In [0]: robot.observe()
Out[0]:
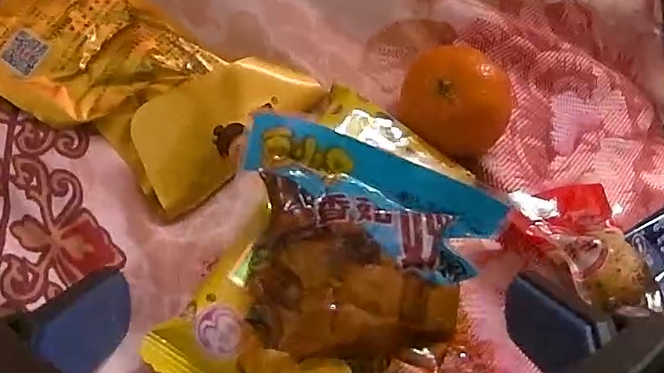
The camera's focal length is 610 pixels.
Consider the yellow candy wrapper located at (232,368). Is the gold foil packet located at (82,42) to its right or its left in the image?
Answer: Left.
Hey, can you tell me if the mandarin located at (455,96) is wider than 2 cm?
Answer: Yes.
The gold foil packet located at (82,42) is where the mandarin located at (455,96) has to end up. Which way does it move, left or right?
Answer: Left.
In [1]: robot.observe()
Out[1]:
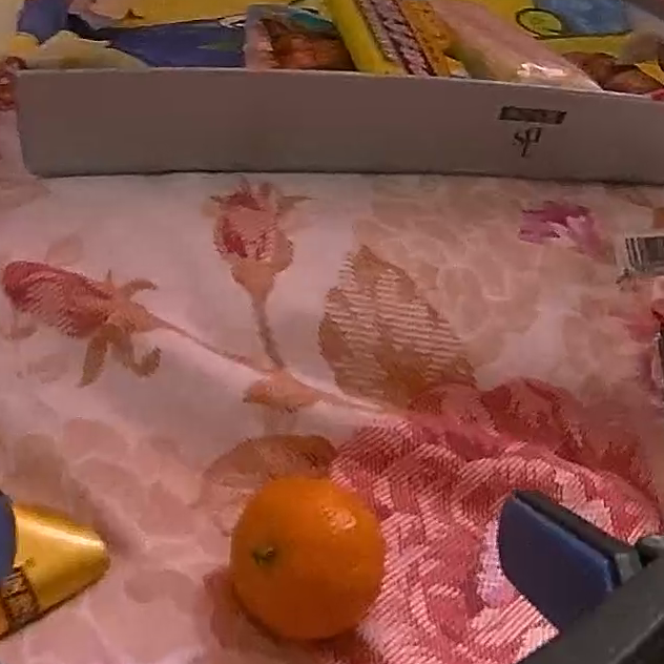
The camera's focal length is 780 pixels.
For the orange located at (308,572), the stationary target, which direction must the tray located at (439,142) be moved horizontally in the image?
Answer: Left.
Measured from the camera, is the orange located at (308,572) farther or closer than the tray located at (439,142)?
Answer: Closer.
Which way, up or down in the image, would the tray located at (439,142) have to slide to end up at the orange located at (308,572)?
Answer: Down.
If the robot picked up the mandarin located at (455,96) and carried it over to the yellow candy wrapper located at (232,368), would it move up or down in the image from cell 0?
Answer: Down.
